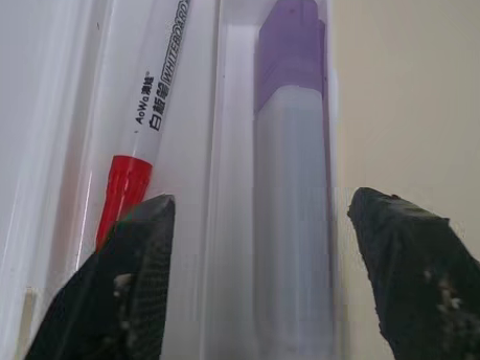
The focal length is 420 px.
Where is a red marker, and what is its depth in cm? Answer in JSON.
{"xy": [131, 170], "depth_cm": 13.4}
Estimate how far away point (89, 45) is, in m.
0.162
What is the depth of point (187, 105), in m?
0.154
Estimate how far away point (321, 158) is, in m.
0.128
